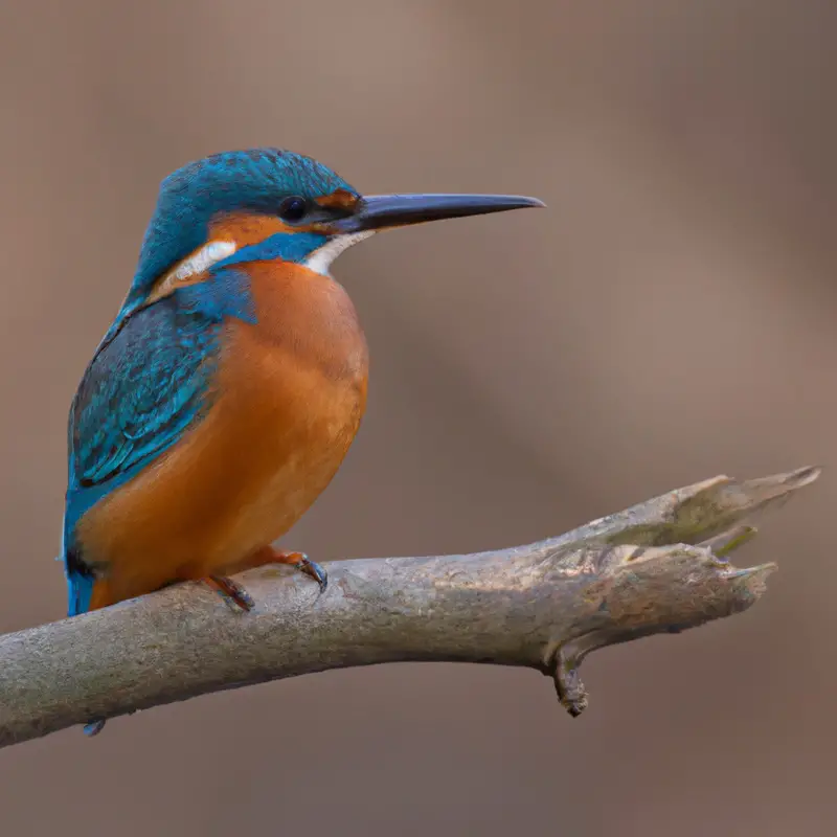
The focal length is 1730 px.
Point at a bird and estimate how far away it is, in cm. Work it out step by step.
Position in the image: (224, 378)
Edge pixels: (86, 729), (324, 168)
Size in pixels = sqrt((324 - 86)^2 + (729 - 168)^2) = 609 px
Real size ≈ 12.6 cm
Distance = focal length * real size / size in pixels = 1730 * 12.6 / 609 = 35.8 cm
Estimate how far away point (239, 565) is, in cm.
36.6
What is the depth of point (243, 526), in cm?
35.1
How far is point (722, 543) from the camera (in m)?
0.334
